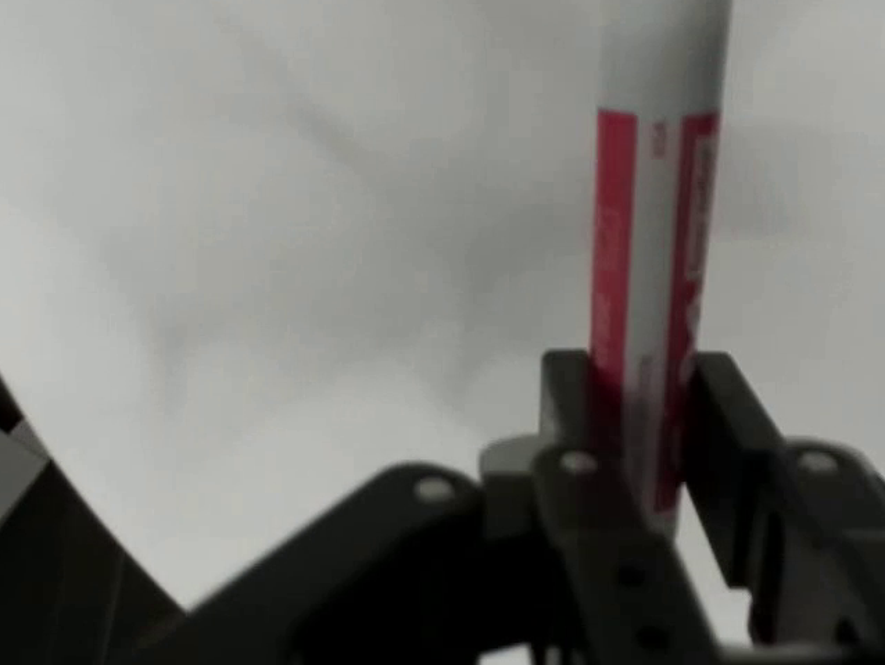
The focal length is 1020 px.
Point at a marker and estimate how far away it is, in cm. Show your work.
Pixel: (652, 208)
Edges: (592, 250), (705, 257)
Size in the image = √((705 - 592)² + (257 - 250)²) = 113 px
Actual size ≈ 1.7 cm
Depth = focal length · actual size / size in the image = 1020 · 1.7 / 113 = 15.3 cm
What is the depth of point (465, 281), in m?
0.309
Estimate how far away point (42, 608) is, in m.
1.421
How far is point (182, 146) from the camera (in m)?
0.302
